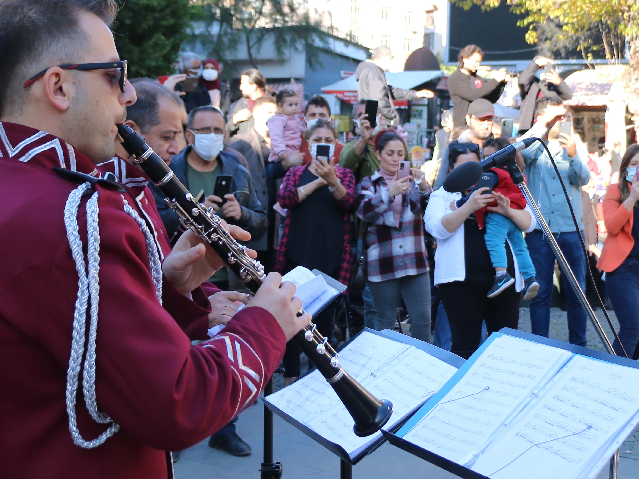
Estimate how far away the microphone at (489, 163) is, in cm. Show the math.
Opposite edges: (444, 180), (536, 141)
True size across the view ≈ 31.1 cm
Size in the image = √((536 - 444)² + (180 - 141)²) = 100 px
Focal length ≈ 890 px
Distance from the camera = focal length · true size / size in the image = 890 · 31.1 / 100 = 276.8 cm
